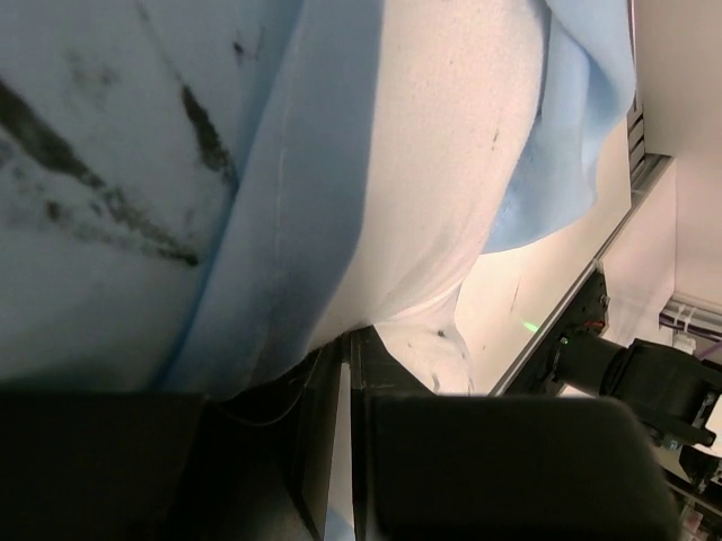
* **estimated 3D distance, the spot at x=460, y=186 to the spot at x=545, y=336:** 15.0in.
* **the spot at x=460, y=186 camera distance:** 5.5in.
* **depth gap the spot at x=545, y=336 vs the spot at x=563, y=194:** 11.7in.
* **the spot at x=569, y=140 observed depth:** 6.5in.
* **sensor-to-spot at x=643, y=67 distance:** 19.5in.
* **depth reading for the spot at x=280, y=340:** 4.0in.
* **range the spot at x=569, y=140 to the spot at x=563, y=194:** 0.8in.
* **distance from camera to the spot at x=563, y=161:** 6.6in.
